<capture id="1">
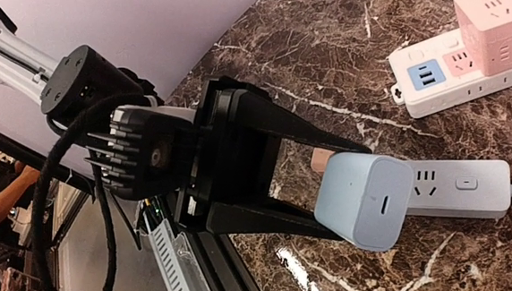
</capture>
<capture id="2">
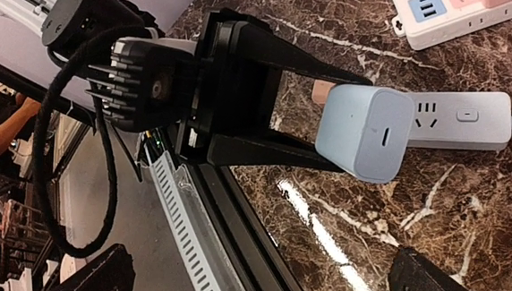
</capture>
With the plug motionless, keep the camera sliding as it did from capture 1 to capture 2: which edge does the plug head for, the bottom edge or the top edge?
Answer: the top edge
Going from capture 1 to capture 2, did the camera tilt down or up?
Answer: down
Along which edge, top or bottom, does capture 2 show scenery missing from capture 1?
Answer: bottom
